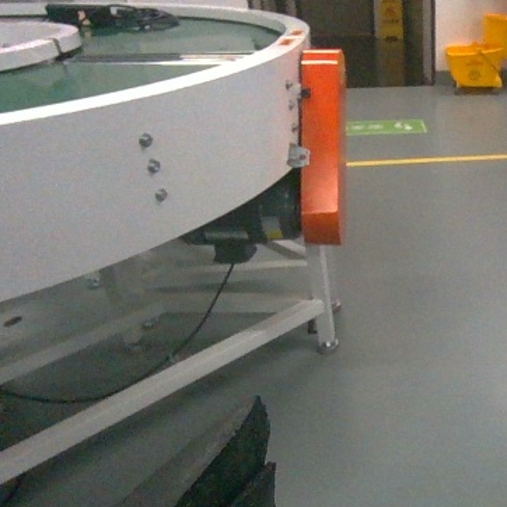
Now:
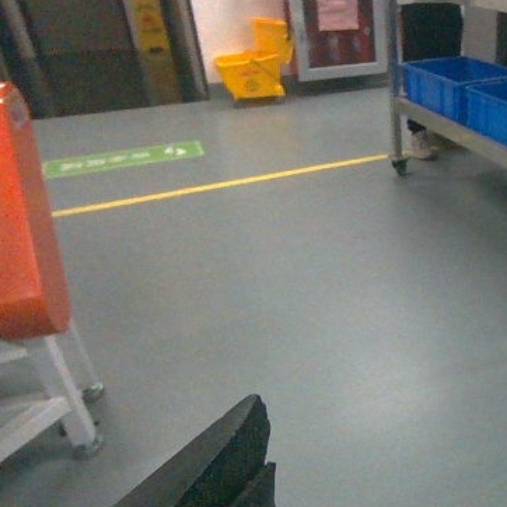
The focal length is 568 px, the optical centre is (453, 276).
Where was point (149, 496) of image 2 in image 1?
on the gripper
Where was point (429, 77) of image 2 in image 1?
out of view
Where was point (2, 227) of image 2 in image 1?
[317, 156]
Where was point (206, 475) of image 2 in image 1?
on the gripper
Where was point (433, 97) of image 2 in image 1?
out of view
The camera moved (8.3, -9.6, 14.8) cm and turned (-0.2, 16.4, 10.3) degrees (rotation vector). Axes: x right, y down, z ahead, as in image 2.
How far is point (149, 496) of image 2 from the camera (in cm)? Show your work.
In image 1: it moves with the camera, so can't triangulate
Depth ~ 7.3 cm
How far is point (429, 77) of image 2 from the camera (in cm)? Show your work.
In image 1: out of view, so can't triangulate
Depth ~ 229.5 cm
